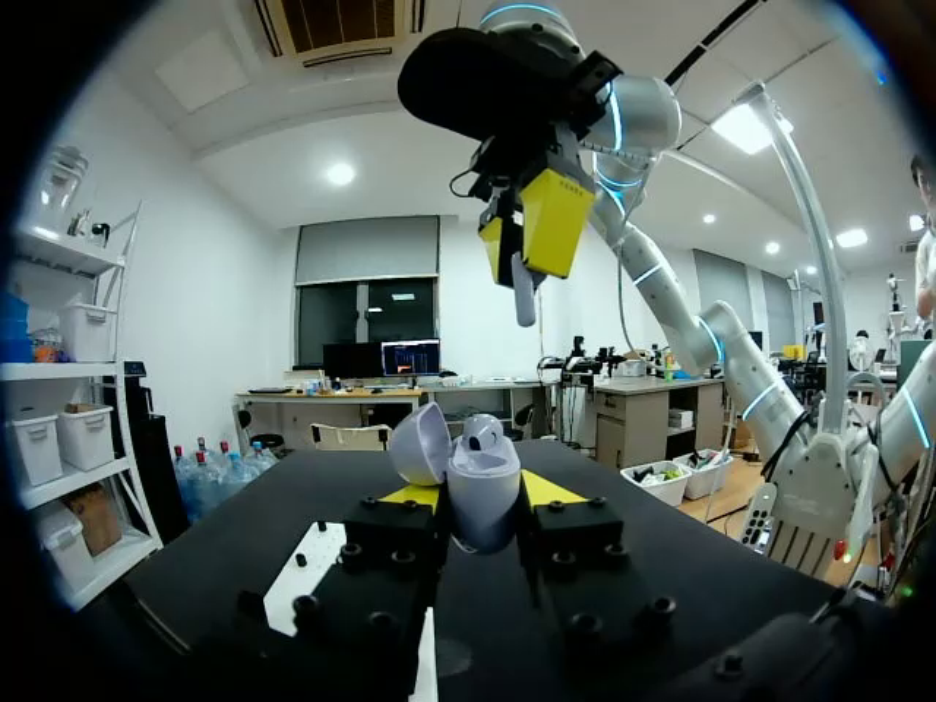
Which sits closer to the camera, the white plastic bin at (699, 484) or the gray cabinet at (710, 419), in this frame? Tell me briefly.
the white plastic bin
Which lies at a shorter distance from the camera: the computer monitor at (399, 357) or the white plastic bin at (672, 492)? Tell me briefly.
That's the white plastic bin.
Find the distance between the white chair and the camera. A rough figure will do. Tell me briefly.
Estimated at 1.40 m.
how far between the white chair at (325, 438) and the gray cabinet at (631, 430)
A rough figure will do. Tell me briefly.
Straight line: 1.72 m.
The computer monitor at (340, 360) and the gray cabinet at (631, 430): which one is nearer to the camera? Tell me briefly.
The gray cabinet is in front.
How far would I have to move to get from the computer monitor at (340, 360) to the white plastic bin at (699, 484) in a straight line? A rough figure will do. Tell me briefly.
My estimate is 2.87 m.
